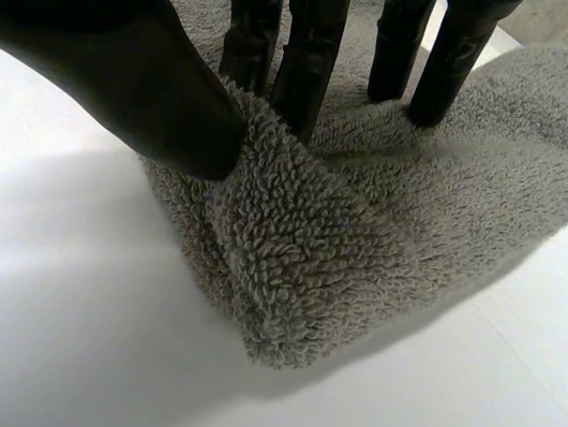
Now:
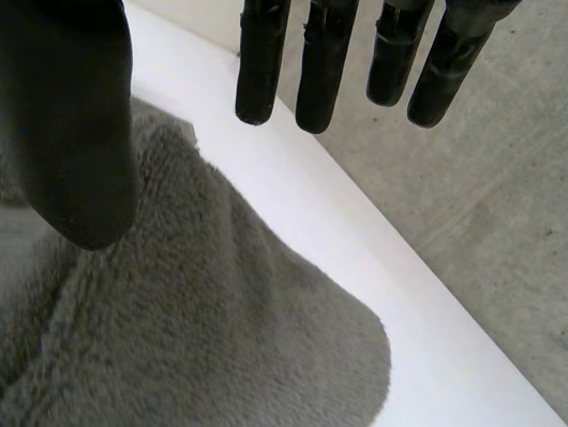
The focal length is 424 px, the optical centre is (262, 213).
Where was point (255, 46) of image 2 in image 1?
moved
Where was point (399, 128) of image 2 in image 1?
out of view
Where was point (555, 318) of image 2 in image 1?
out of view
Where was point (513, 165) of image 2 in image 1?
out of view
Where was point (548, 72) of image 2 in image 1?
out of view
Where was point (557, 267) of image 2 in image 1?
out of view
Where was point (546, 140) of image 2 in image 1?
out of view
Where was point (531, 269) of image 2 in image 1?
out of view
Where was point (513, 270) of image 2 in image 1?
out of view
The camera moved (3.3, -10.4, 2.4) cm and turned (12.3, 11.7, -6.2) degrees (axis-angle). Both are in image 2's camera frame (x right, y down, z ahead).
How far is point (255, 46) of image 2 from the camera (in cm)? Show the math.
Match in image 1: it moved, so can't triangulate
Estimated depth ~ 13.9 cm
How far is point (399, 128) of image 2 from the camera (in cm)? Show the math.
Match in image 1: out of view, so can't triangulate
Estimated depth ~ 69.9 cm
